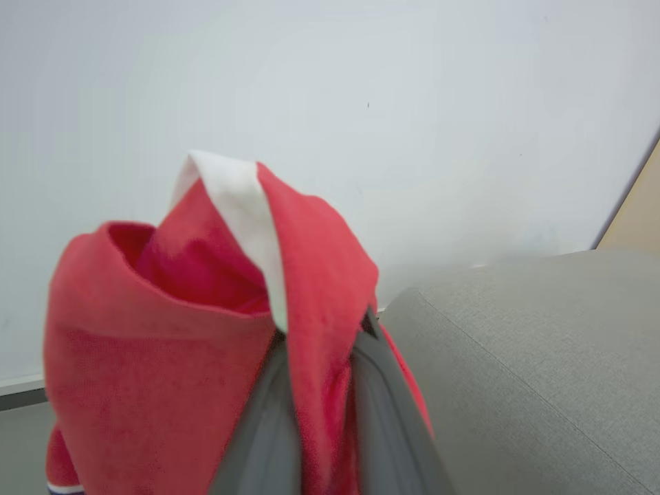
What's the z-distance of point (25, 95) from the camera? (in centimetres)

36.1

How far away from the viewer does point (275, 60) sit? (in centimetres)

48.8

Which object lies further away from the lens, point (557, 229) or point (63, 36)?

point (557, 229)

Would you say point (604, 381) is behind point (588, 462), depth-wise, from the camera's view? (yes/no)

yes

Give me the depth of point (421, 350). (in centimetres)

54.9

